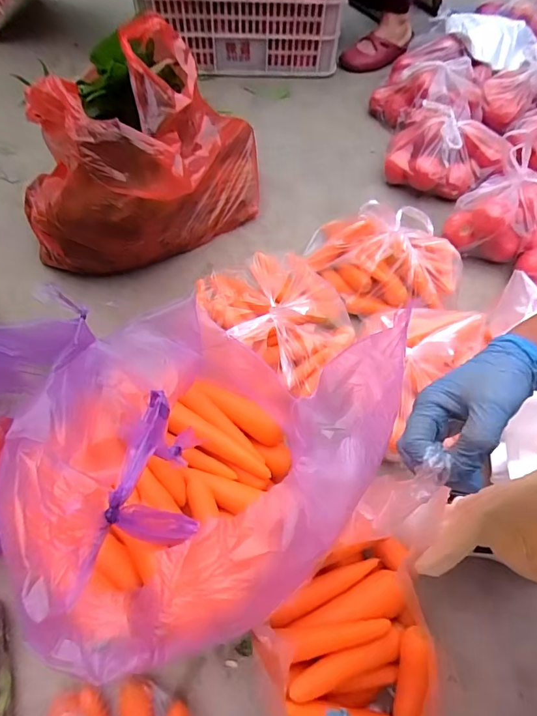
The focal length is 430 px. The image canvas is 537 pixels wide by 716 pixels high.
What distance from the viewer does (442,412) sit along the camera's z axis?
0.324m

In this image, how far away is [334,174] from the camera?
3.232ft

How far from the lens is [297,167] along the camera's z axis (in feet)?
3.259

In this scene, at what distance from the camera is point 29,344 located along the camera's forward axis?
51.3 cm

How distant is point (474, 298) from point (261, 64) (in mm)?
805

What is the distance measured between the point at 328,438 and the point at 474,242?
588mm

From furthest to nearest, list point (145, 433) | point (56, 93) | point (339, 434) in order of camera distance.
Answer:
point (56, 93), point (339, 434), point (145, 433)

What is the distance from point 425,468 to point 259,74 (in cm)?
115.4

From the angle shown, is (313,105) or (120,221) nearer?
(120,221)

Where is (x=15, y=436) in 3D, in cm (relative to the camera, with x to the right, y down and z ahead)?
(-20.7, 6.4, 35.6)

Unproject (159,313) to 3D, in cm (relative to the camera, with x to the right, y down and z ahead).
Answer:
(-10.5, -4.3, 41.9)

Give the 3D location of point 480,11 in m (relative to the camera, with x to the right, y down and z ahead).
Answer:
(0.501, -0.818, 1.029)

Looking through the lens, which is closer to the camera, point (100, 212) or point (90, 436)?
point (90, 436)

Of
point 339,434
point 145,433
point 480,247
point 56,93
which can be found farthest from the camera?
point 480,247

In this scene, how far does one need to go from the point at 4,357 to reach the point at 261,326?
0.327 meters

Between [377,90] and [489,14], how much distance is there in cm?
34.2

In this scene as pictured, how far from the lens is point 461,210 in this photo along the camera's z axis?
79.4 cm

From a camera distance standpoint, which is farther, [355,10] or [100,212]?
[355,10]

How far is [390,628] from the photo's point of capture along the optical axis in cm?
45.6

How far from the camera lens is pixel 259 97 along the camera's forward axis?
111.5 cm

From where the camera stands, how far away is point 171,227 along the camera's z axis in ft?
2.386

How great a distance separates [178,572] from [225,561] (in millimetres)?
30

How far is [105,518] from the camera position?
298 mm
